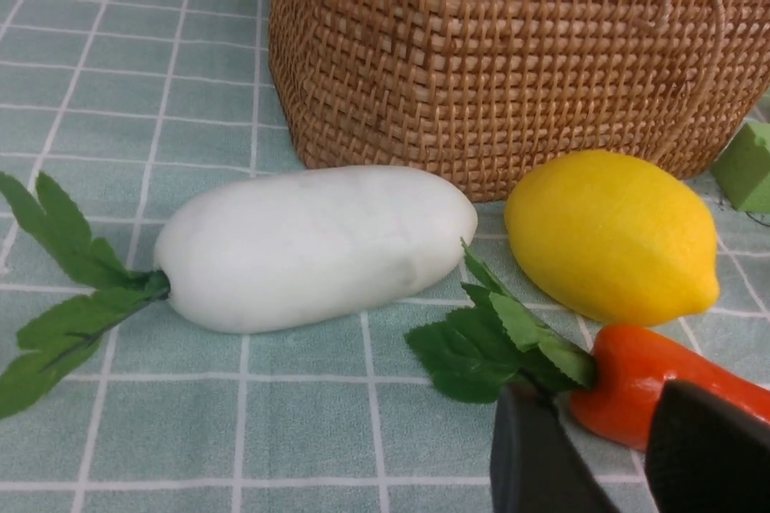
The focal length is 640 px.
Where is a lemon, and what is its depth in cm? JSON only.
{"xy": [612, 236], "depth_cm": 24.6}
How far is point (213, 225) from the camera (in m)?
0.222
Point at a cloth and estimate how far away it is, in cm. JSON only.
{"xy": [66, 93], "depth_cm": 33.7}
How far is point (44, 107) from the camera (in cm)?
32.6
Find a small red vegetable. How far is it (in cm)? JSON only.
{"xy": [644, 372], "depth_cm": 21.6}
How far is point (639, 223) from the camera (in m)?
0.244
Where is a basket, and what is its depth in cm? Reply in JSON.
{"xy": [493, 86], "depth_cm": 27.5}
